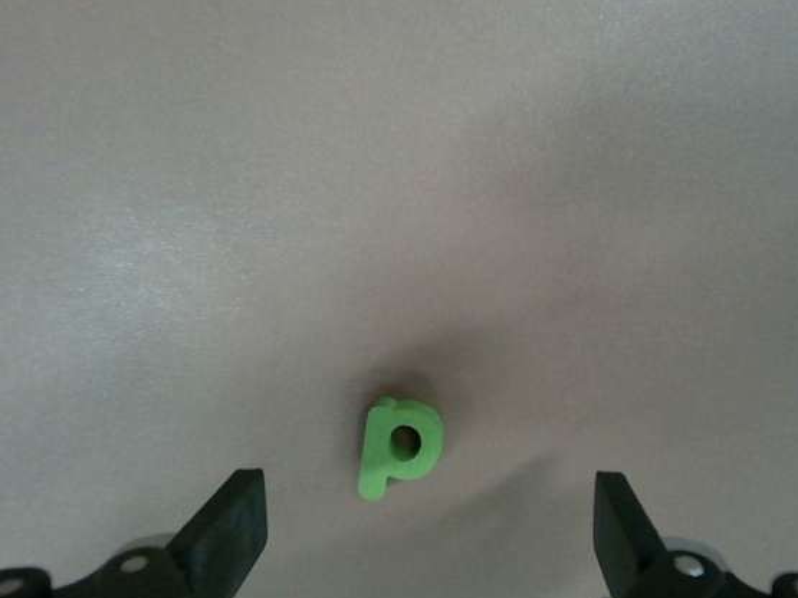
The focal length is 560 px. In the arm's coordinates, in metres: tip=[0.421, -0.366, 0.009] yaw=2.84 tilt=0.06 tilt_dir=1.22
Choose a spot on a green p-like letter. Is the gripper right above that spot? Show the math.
Green p-like letter: pixel (404, 430)
Going straight down, the gripper lands at: (433, 472)
Error right in the picture ≈ -0.009 m
Error up in the picture ≈ 0.015 m
Picture right, in the arm's axes = (cos(yaw), sin(yaw)) = (cos(2.84), sin(2.84)) = (-0.955, 0.297)
Picture up, in the arm's axes = (-sin(yaw), cos(yaw)) = (-0.297, -0.955)
Move = error right × picture right + error up × picture up = -0.009 × (-0.955, 0.297) + 0.015 × (-0.297, -0.955) = (0.004, -0.017) m
Goal = tip + move = (0.421, -0.366) + (0.004, -0.017) = (0.425, -0.383) m
Length of the move = √(0.004² + (-0.017)²) = 0.017 m
Lined up (within 0.02 m)? 0.017 < 0.02, so yes
